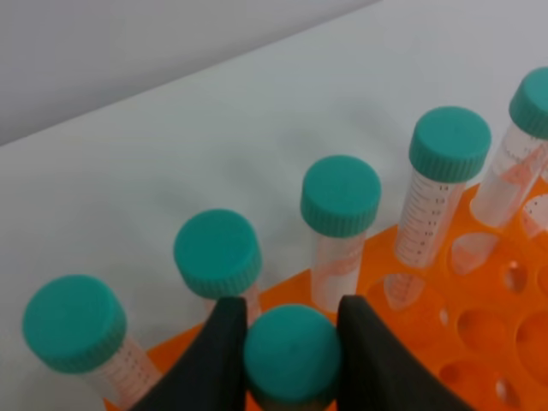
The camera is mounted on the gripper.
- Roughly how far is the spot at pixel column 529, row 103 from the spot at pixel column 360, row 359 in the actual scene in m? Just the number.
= 0.099
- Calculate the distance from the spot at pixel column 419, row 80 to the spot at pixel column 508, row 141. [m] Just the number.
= 0.166
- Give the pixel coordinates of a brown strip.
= Can't see any brown strip.
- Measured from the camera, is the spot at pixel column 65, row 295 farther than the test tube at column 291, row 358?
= Yes.
